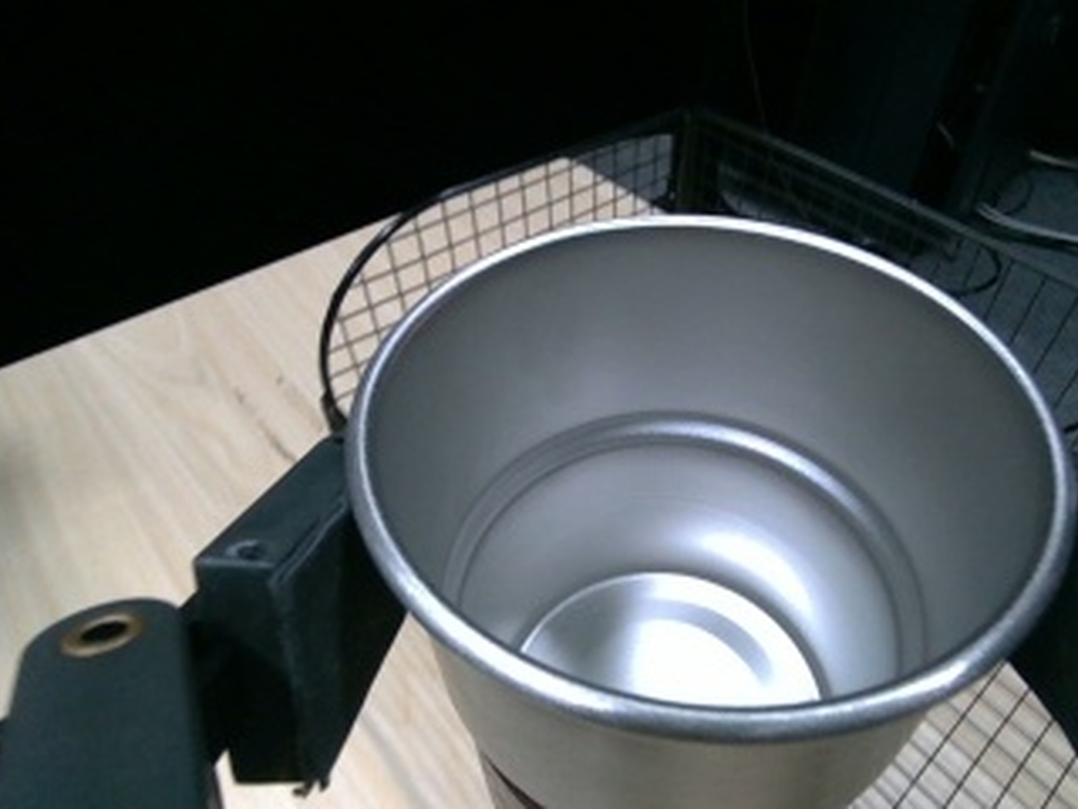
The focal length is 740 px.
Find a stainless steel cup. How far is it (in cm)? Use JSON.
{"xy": [709, 507], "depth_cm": 12.8}
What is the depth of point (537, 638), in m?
0.125
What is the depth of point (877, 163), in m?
1.587
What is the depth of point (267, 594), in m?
0.062
